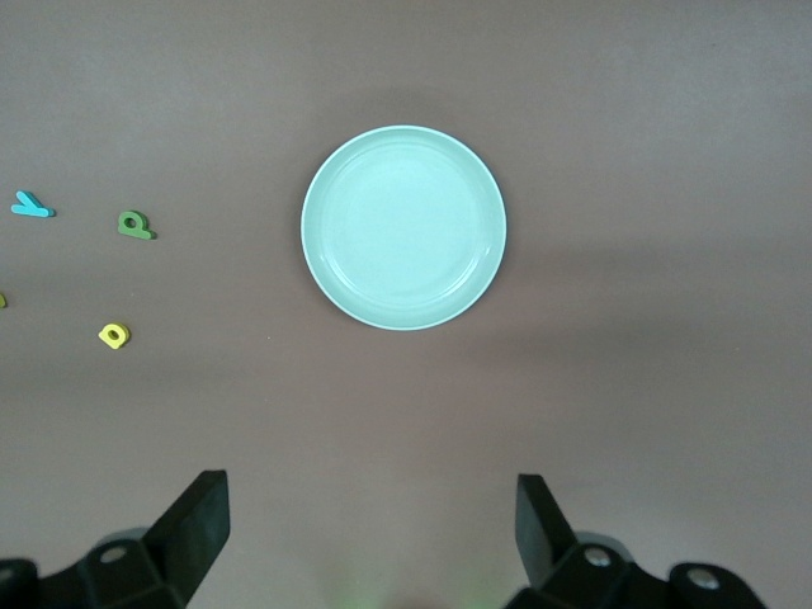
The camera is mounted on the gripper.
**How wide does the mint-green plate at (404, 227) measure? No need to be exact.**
20 centimetres

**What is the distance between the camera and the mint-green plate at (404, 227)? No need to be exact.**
49 centimetres

